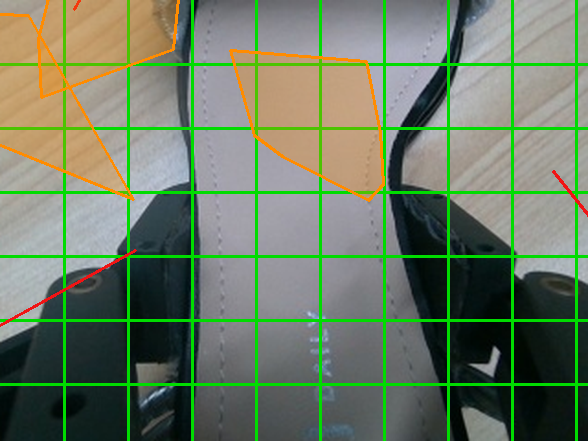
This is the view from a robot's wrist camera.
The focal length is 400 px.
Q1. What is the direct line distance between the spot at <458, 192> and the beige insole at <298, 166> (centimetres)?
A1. approx. 6.1 cm

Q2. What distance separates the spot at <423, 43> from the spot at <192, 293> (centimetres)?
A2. approx. 8.4 cm

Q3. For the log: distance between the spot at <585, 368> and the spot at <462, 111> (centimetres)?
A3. approx. 9.6 cm

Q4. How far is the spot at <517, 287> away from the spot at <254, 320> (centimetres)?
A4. approx. 4.9 cm

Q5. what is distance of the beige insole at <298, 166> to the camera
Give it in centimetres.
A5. approx. 9.3 cm

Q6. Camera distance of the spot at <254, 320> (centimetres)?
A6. approx. 8.0 cm

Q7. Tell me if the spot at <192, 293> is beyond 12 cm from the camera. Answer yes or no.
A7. no

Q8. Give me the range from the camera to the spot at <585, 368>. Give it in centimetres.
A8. approx. 5.5 cm

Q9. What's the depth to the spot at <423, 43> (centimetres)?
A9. approx. 10.3 cm

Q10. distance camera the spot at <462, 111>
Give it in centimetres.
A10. approx. 13.2 cm

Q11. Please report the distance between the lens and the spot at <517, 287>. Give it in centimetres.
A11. approx. 7.4 cm

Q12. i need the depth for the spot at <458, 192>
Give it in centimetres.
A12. approx. 12.7 cm

